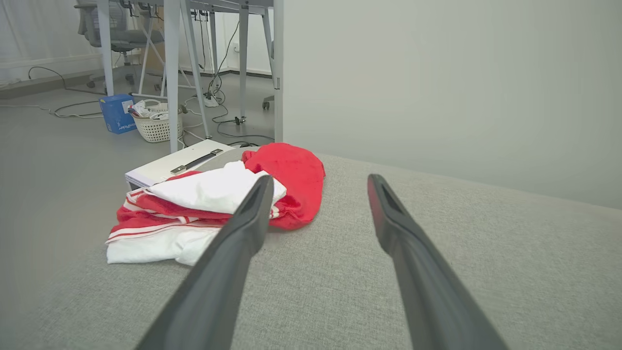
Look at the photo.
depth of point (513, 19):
0.466 m
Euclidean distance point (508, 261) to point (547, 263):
0.050 m
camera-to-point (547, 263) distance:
0.262 m
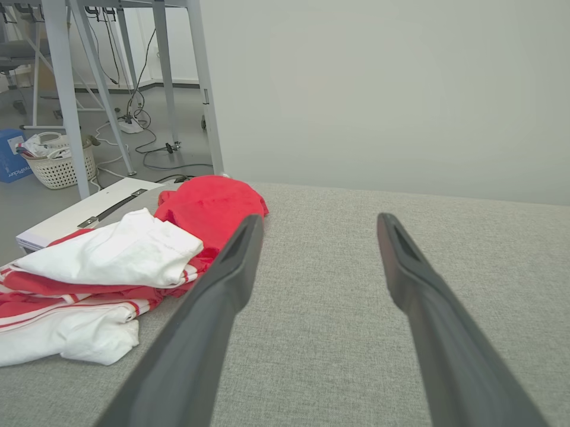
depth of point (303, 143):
0.666 m
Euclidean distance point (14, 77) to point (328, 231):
2.714 m
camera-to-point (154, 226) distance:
0.256 m
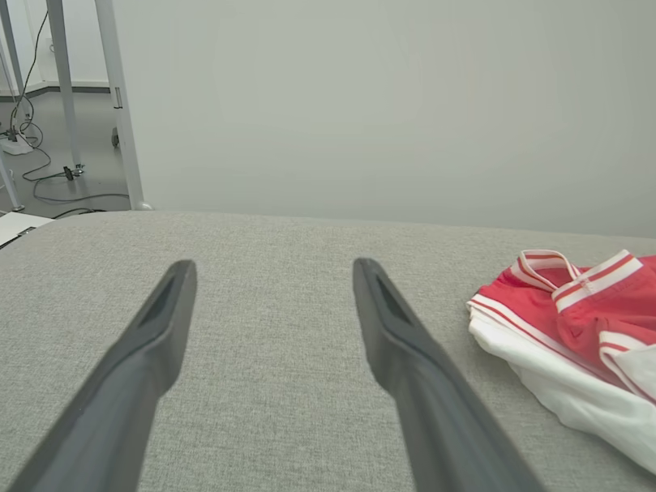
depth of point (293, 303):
0.312 m
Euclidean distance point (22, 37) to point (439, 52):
2.683 m
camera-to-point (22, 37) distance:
2.070 m
